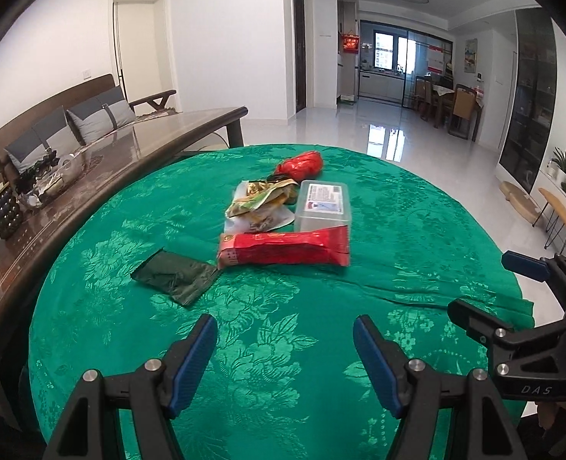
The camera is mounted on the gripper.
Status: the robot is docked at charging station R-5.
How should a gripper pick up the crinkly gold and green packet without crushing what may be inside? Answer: Grip it gently, with light pressure.
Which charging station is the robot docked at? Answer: The robot is docked at charging station R-5.
Estimate depth: the spot at pixel <317, 401>. Give it in cm. Answer: 12.9 cm
Find the depth of the spot at pixel <307, 287>. Give it in cm. Answer: 20.7 cm
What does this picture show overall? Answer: Black robot grippers reach over a green-covered table holding several packets and a pale box-like item, in a bright room with a wooden bench and a dining area behind.
Depth check: which is nearer the camera, the spot at pixel <182, 98> or the spot at pixel <329, 335>? Answer: the spot at pixel <329, 335>
Which is nearer to us in this shot, the red wrapper near <284, 249> or the spot at pixel <211, 245>? Answer: the red wrapper near <284, 249>
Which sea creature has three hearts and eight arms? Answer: An octopus
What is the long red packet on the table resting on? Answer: The long red packet is resting on the green cloth.
